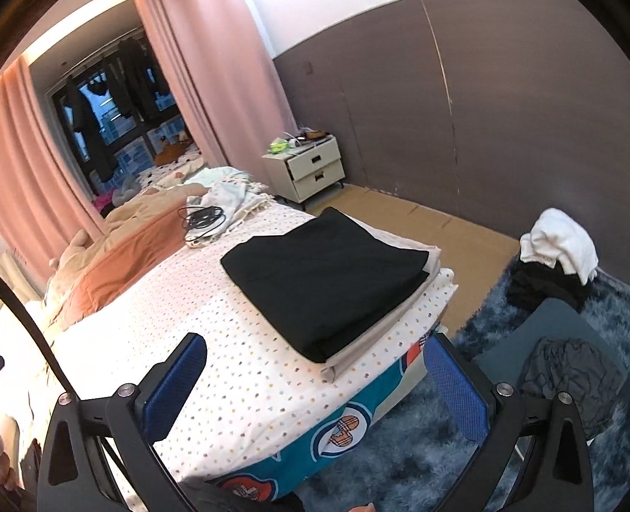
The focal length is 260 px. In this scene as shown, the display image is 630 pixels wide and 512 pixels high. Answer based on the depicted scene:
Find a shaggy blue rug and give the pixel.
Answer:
(403, 470)

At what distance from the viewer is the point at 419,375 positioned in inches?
18.92

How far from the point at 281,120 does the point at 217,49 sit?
0.759 meters

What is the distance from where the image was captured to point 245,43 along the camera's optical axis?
4.463 ft

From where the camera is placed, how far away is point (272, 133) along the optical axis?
5.891 feet

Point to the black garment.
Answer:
[326, 280]

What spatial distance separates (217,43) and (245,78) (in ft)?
1.179

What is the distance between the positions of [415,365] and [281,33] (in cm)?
212.0

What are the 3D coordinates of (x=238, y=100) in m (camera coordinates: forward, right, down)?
(1.517, -0.524, -1.075)

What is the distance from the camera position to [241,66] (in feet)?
4.698

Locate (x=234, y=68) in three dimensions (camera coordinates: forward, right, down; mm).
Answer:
(1412, -554, -1306)

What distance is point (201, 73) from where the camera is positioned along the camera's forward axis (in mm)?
1300

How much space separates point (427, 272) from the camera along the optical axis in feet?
1.454

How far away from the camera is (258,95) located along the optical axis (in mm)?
1606

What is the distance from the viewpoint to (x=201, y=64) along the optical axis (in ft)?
4.164
